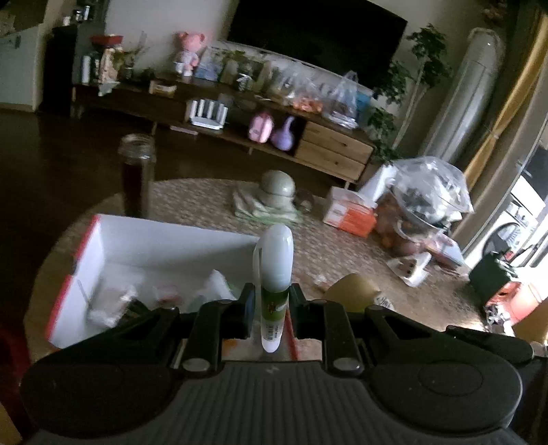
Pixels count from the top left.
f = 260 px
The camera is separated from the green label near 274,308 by 13.7 centimetres.
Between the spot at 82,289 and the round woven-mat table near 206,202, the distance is 35.9 centimetres.
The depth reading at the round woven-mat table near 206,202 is 58.3 centimetres.
